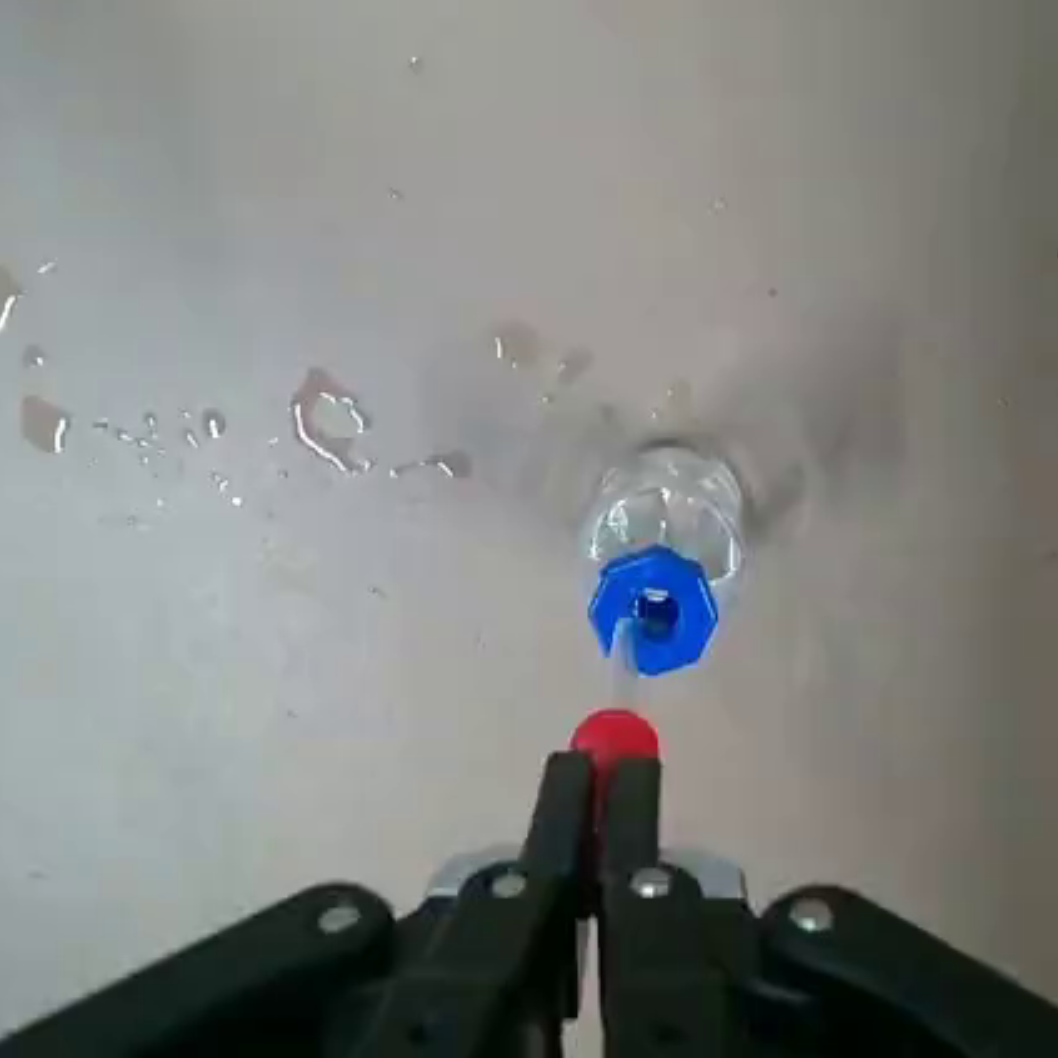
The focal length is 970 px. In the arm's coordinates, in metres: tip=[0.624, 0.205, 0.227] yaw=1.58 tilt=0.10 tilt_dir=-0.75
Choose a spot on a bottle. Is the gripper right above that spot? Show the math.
Bottle: pixel (664, 531)
Going straight down, the gripper lands at: (659, 581)
Gap right in the picture ≈ -0.001 m
Gap up in the picture ≈ 0.008 m
Picture right, in the arm's axes = (cos(yaw), sin(yaw)) = (cos(1.58), sin(1.58)) = (-0.009, 1.000)
Picture up, in the arm's axes = (-sin(yaw), cos(yaw)) = (-1.000, -0.009)
Move = gap right × picture right + gap up × picture up = -0.001 × (-0.009, 1.000) + 0.008 × (-1.000, -0.009) = (-0.008, -0.001) m
New position = tip + move = (0.624, 0.205) + (-0.008, -0.001) = (0.616, 0.204) m
Length of the move = √((-0.008)² + (-0.001)²) = 0.008 m
Lined up (within 0.02 m)? 0.008 < 0.02, so yes
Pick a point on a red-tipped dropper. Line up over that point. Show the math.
Red-tipped dropper: pixel (614, 734)
Going straight down, the gripper lands at: (659, 581)
Gap right in the picture ≈ 0.000 m
Gap up in the picture ≈ 0.008 m, after correcting for the viewing angle (in raw pixels, the point is below the landing spot)
Picture right, in the arm's axes = (cos(yaw), sin(yaw)) = (cos(1.58), sin(1.58)) = (-0.009, 1.000)
Picture up, in the arm's axes = (-sin(yaw), cos(yaw)) = (-1.000, -0.009)
Move = gap right × picture right + gap up × picture up = 0.000 × (-0.009, 1.000) + 0.008 × (-1.000, -0.009) = (-0.008, 0.000) m
New position = tip + move = (0.624, 0.205) + (-0.008, 0.000) = (0.616, 0.205) m
Length of the move = √((-0.008)² + 0.000²) = 0.008 m
Lined up before moving (within 0.02 m)? 0.008 < 0.02, so yes
